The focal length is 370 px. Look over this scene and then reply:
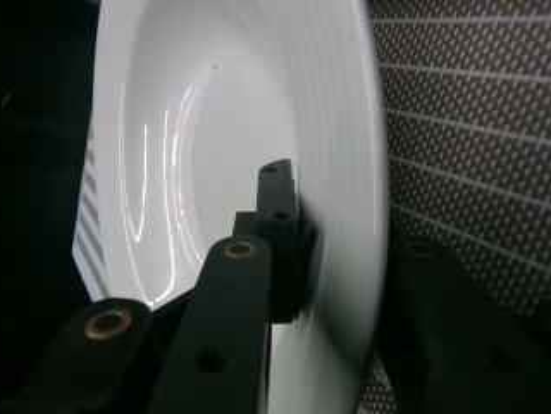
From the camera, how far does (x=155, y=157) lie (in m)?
0.200

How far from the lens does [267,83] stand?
0.428ft

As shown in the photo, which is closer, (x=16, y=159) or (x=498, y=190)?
(x=498, y=190)

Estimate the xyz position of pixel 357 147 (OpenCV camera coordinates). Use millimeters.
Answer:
(15, -11, 70)

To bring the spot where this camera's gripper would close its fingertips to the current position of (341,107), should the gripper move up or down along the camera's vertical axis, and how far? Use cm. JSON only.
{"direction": "up", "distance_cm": 2.6}

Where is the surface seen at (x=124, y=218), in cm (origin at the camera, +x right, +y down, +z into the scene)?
(-8.3, 0.6, 20.7)

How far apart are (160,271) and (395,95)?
151 mm

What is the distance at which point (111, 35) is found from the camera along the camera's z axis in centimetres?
18.8

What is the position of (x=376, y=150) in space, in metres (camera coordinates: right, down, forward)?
(0.018, -0.010, 0.066)

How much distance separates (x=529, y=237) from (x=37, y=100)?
1.534 metres

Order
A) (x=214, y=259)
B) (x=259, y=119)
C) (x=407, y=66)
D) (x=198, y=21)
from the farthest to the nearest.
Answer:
(x=198, y=21)
(x=259, y=119)
(x=407, y=66)
(x=214, y=259)

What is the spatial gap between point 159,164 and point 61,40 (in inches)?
57.41

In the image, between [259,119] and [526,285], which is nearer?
[526,285]

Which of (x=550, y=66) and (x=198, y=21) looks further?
(x=198, y=21)

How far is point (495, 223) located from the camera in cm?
8.4

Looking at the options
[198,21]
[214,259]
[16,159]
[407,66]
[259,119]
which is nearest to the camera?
[214,259]

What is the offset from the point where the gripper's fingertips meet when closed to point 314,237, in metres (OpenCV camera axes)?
(-0.004, 0.000, -0.028)

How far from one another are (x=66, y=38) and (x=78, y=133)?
34.3 centimetres

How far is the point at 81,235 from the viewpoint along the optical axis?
0.391 metres

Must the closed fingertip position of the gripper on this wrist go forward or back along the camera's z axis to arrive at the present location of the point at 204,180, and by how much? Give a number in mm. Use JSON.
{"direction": "forward", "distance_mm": 69}

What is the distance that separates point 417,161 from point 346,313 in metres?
0.047

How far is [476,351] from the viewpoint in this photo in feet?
0.165

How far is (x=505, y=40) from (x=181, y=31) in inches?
5.24

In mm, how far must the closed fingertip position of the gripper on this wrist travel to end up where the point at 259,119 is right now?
52

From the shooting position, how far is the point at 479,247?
0.282 feet

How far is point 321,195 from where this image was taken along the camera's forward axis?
3.19 inches

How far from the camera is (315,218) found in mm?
84
